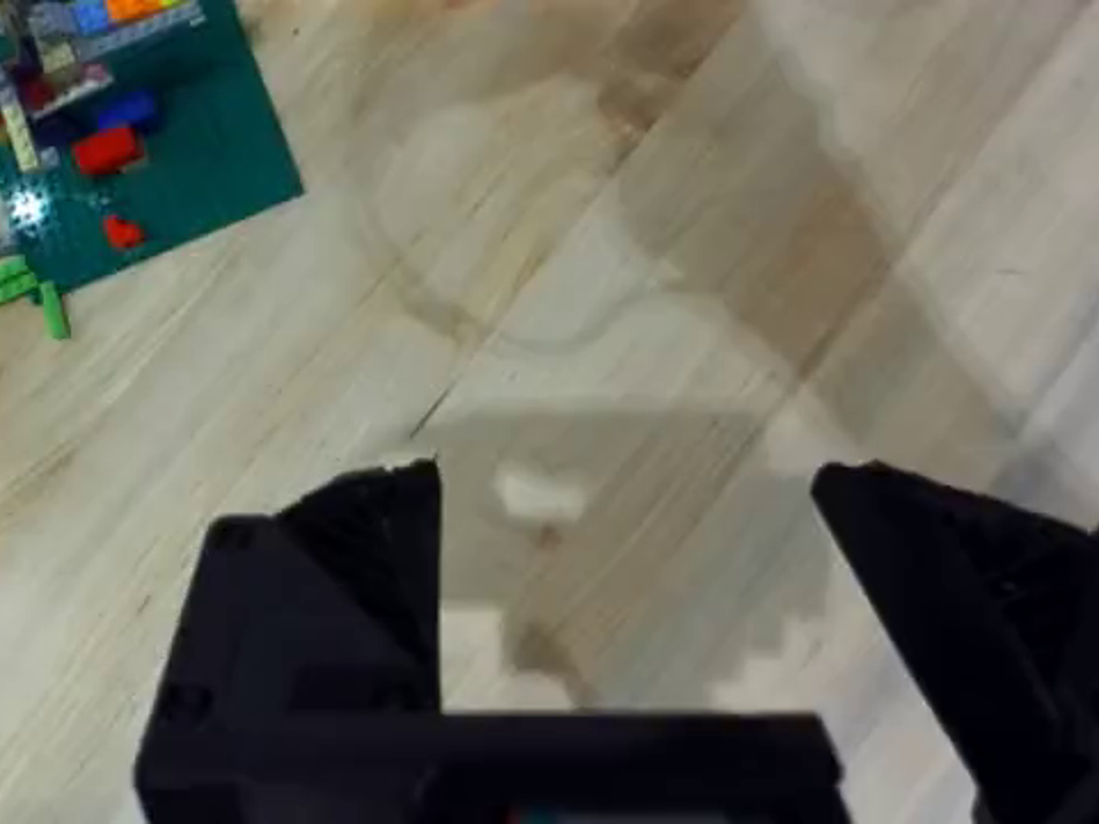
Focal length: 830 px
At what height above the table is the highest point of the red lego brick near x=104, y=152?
around 1.0 in

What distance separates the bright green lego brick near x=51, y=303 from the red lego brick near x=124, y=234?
around 2.2 in

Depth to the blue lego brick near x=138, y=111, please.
around 17.3 in

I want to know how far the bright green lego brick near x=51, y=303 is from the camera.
around 17.7 in

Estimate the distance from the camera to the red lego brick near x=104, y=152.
around 17.3 in

